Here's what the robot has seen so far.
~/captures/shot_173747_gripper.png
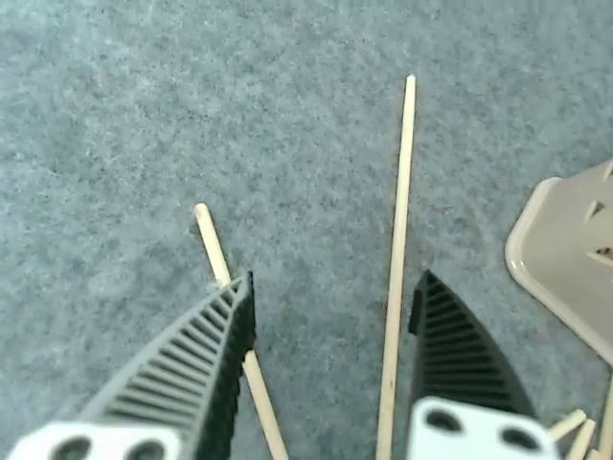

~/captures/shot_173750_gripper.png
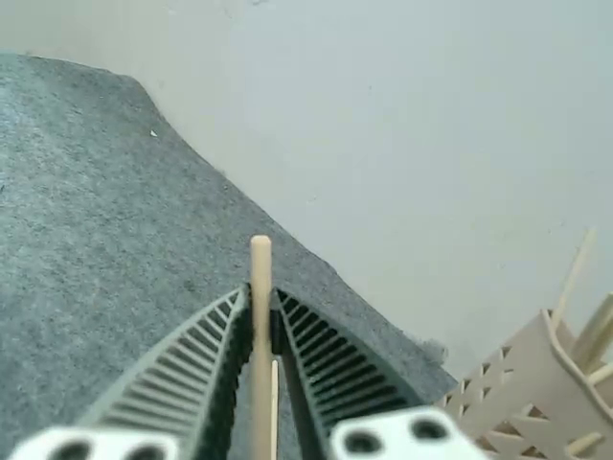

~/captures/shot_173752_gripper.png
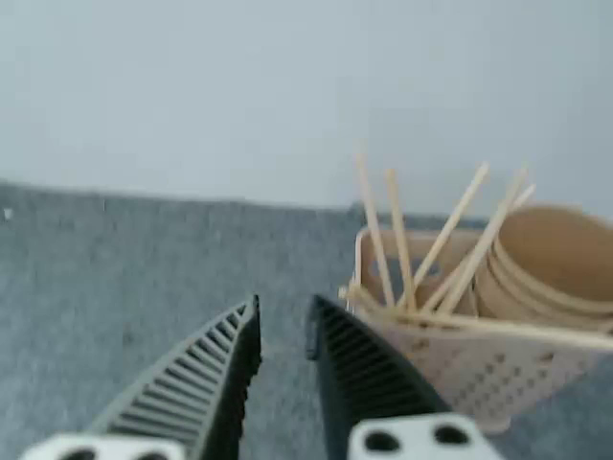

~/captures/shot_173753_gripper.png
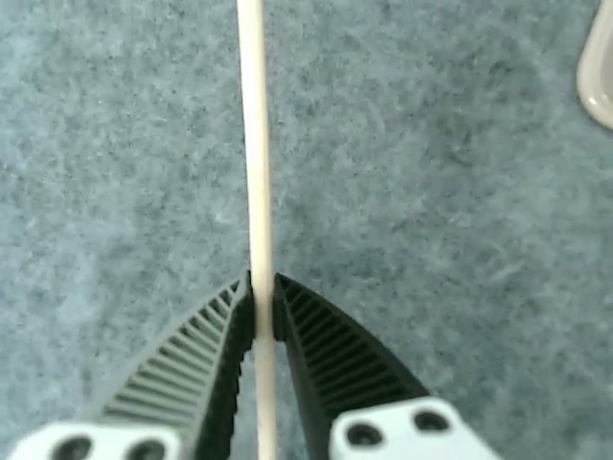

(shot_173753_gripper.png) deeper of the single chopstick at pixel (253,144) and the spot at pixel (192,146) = The spot at pixel (192,146).
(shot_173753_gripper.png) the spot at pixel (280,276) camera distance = 124 mm.
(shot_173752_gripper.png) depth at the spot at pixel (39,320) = 400 mm.
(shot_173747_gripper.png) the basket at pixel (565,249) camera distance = 203 mm.
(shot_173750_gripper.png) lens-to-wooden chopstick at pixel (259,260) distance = 129 mm.
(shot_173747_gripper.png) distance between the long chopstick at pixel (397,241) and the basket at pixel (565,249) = 79 mm.
